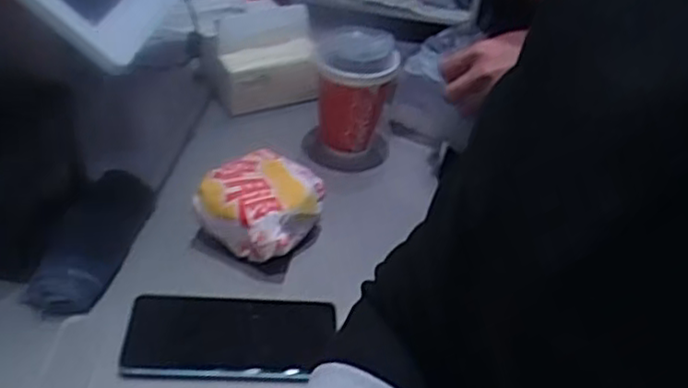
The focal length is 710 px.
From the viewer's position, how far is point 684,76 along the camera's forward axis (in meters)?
0.533

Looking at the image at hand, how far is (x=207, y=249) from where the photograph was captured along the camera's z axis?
2.070 ft

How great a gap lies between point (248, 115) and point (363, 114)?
0.157m

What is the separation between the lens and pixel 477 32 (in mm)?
814

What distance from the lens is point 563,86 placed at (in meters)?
0.545

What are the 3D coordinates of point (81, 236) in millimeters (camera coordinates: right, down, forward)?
(-251, 41, 675)

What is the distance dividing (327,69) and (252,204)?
0.173 metres

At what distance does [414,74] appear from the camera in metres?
0.770

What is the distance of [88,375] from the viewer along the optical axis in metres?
0.507

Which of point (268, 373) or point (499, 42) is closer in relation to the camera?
point (268, 373)

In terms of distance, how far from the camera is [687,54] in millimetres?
536

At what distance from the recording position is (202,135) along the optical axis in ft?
2.496

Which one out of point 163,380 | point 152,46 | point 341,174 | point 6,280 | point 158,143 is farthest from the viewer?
point 158,143

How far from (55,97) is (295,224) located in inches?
10.27

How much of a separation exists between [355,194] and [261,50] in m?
0.199

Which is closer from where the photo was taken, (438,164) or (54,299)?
(54,299)

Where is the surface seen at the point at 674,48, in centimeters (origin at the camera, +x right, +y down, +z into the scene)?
(25.3, -11.1, 53.9)

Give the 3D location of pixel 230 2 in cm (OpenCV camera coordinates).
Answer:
(-15.3, -25.6, 94.5)

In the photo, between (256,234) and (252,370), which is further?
(256,234)

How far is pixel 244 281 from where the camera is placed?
1.956ft

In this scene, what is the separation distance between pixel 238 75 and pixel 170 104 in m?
0.082

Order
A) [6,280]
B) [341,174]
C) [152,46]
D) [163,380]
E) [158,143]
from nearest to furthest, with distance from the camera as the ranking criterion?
[163,380]
[6,280]
[152,46]
[341,174]
[158,143]

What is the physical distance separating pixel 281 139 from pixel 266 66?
89 millimetres
